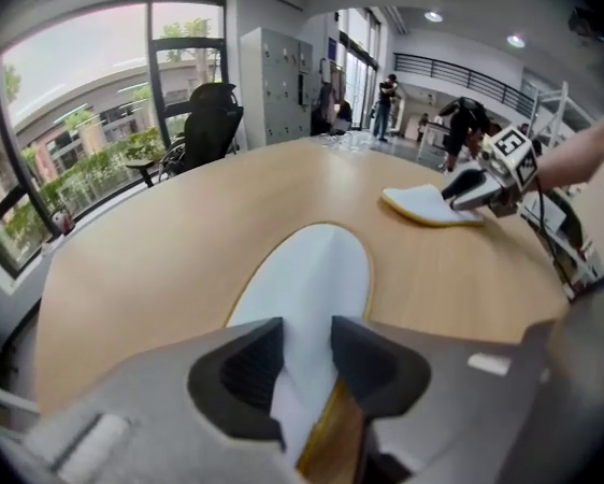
**Report the depth value at the point at (441,210). Use m. Digits only.**
0.222

**Please identify which of the point at (304,132) and the point at (302,217) is nearest the camera.**
point at (302,217)

**Is the point at (215,181) further back in the scene than the point at (314,312)?**
Yes

**please estimate depth for the point at (166,127)
Use m. Digits only.**
1.242

**How far away from the viewer does the point at (361,121) sit? Use m. Digits only.**
4.502

**I need the actual distance from the point at (166,127) to the point at (304,132), not the on-screen one. Use m. Digits only.**
1.823

